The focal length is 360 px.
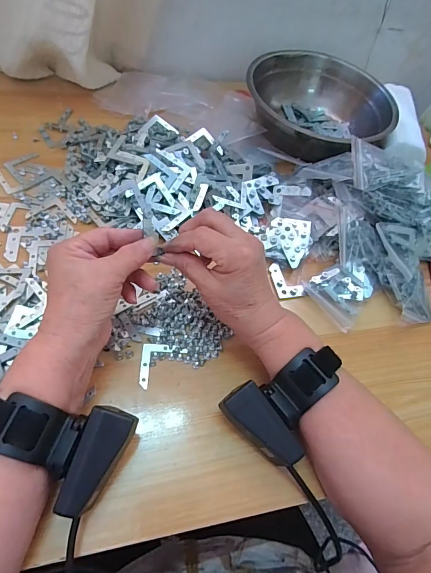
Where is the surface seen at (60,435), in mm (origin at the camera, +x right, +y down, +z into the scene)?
(-105, 101, 243)

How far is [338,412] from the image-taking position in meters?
0.27

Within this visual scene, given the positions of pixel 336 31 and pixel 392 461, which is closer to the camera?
pixel 392 461

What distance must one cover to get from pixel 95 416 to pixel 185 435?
0.09m

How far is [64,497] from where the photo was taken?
0.767 ft

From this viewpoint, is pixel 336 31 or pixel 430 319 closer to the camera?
pixel 430 319

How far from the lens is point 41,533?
0.25m

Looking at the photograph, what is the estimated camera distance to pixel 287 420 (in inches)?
11.20

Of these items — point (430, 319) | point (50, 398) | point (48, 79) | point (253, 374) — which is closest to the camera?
point (50, 398)

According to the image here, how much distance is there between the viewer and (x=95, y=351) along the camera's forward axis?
0.27m

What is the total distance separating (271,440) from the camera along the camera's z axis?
11.02 inches

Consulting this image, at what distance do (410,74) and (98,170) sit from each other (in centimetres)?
58.9

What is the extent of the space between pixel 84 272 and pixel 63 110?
0.36 meters

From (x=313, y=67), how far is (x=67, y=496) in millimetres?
619

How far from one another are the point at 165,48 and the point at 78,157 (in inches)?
10.00

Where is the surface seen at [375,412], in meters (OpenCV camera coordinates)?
(0.124, 0.097, 0.279)

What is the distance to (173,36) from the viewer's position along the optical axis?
1.817 feet

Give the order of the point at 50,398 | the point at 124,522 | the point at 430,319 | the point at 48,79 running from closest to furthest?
the point at 50,398 < the point at 124,522 < the point at 430,319 < the point at 48,79

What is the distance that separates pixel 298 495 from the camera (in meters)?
0.29

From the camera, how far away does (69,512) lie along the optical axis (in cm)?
23.3

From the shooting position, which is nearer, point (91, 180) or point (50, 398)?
point (50, 398)

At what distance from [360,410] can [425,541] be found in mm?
89

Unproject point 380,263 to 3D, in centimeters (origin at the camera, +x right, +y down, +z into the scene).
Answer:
(18.7, -2.6, 41.1)
